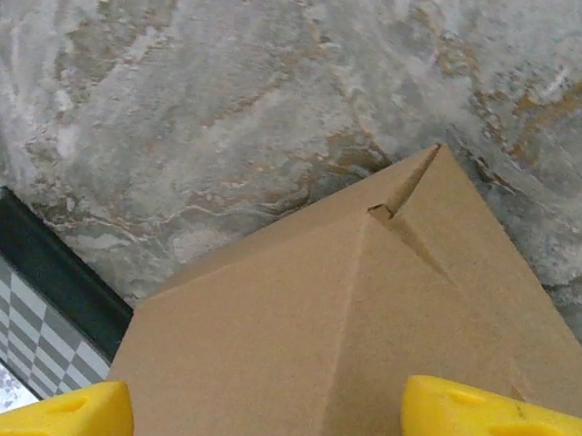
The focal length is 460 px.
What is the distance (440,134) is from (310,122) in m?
0.050

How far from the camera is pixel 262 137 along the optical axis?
0.652 feet

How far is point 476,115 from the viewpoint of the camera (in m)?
0.149

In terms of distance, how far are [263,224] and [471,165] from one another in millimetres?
105

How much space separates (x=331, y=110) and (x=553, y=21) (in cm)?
7.4

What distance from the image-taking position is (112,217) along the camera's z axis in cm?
30.5

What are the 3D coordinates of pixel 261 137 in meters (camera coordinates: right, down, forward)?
(-0.013, -0.035, 0.199)

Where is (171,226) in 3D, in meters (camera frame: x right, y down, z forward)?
(-0.072, 0.005, 0.274)

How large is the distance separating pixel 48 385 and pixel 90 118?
0.410 m

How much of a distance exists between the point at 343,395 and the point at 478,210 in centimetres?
8.2

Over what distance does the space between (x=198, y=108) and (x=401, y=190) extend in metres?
0.115

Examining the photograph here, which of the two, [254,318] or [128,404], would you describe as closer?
[128,404]

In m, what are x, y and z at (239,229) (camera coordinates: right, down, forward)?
(-0.027, 0.006, 0.241)

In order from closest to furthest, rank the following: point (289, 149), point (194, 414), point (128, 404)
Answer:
point (128, 404) → point (194, 414) → point (289, 149)

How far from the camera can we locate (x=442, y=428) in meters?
0.075

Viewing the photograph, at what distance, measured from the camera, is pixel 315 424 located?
0.305 ft

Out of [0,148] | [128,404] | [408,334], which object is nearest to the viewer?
[128,404]

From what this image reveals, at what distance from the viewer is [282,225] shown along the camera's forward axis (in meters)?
0.185

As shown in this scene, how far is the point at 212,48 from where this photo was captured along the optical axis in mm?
186

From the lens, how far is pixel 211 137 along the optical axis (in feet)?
0.703

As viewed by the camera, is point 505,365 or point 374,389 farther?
point 505,365

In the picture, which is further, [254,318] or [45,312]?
[45,312]

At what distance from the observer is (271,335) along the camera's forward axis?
0.126 meters
